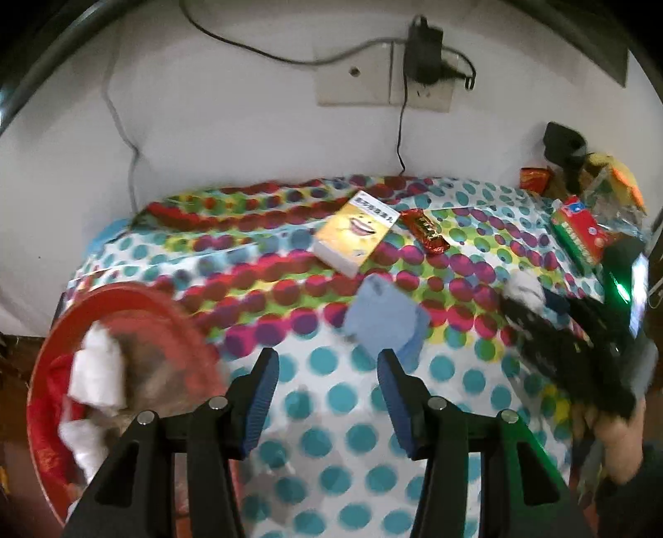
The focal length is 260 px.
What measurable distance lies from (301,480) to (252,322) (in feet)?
0.464

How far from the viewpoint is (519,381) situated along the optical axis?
6.92 inches

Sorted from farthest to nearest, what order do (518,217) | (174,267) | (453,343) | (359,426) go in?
(518,217), (174,267), (453,343), (359,426)

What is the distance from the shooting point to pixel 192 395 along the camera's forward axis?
0.182m

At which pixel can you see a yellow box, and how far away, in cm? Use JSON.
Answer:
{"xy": [356, 232], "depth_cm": 23.3}

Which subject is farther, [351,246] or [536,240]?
[536,240]

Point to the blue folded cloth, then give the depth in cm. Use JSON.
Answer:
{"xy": [385, 323], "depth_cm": 18.3}

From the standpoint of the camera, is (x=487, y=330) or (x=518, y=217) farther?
(x=518, y=217)

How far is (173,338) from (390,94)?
13.89 inches

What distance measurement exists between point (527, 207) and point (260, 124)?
1.366 ft

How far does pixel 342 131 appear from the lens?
276mm

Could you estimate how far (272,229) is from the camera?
285mm

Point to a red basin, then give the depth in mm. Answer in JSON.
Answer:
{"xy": [124, 315], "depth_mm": 224}

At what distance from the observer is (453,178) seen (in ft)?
1.105

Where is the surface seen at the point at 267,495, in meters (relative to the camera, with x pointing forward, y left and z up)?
(0.139, 0.045, -0.157)

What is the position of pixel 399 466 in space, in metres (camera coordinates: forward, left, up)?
(0.150, -0.054, -0.135)

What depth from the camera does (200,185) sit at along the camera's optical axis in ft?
1.011

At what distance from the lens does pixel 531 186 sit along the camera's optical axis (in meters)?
0.334

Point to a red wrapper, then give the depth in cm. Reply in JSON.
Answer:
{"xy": [427, 230], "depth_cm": 25.4}

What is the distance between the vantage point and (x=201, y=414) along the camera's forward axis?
0.217 ft

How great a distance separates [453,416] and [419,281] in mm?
189
